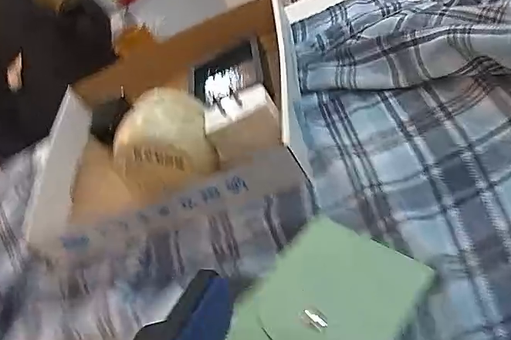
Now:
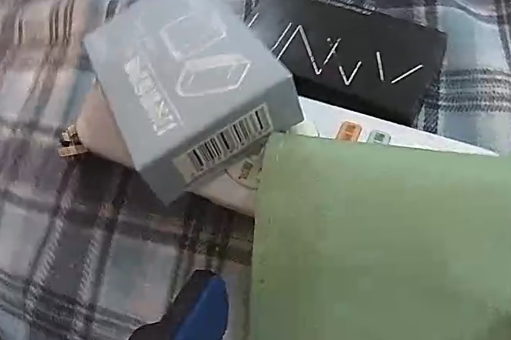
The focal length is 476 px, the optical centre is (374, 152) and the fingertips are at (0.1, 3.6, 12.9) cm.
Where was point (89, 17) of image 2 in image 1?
[124, 320]
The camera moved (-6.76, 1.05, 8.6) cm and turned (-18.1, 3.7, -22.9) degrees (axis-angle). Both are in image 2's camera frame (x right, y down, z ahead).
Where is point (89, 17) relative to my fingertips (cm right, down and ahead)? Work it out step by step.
Same point in image 1: (124, 320)
Lens distortion: too large to triangulate
Depth by eye: about 17.2 cm
Right of the camera: about -12.2 cm
Down from the camera: about -5.8 cm
Offset = (right, down, depth) - fingertips = (-12.2, -5.8, 17.2) - (0.1, 3.6, 12.9) = (-12.3, -9.4, 4.3) cm
Between the fingers? no
